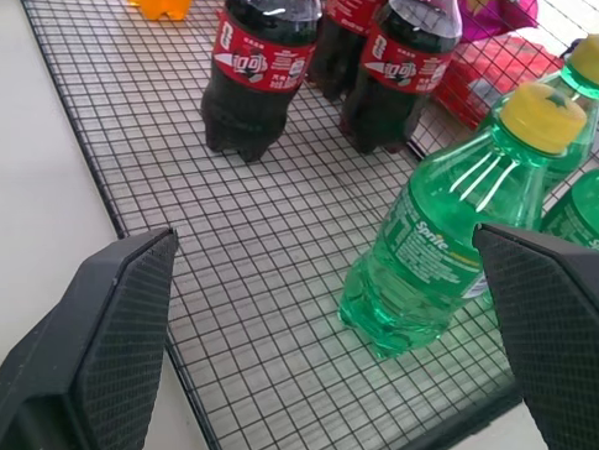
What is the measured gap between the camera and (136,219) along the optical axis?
0.289 meters

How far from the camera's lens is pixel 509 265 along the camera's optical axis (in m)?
0.091

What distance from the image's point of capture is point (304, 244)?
0.323 meters

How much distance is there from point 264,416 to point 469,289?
11.5 cm

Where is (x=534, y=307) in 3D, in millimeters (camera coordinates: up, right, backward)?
(-14, 39, -83)

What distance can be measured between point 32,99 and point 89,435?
0.326 meters

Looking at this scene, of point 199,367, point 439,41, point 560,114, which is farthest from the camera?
point 439,41

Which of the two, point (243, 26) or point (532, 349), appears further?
point (243, 26)

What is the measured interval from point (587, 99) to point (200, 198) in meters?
0.228

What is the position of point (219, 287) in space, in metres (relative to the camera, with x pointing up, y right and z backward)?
(-0.035, -0.046, -0.278)

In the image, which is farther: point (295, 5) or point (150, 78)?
point (150, 78)

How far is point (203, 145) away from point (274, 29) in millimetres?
107

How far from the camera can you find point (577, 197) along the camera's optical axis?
26.8 centimetres

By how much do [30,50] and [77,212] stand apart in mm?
163

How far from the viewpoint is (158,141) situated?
33.8 centimetres

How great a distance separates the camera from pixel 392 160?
1.354 feet

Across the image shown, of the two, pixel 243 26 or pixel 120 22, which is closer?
pixel 243 26

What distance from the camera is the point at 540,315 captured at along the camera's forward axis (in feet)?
0.265

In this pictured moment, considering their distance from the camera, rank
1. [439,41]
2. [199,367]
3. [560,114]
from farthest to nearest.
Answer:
[439,41] → [199,367] → [560,114]

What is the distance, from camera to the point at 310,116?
41.7cm

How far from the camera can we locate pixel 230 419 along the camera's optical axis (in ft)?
0.762

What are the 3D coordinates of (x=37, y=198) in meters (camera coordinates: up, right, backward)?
(0.015, -0.151, -0.274)

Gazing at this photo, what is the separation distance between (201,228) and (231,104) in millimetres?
83
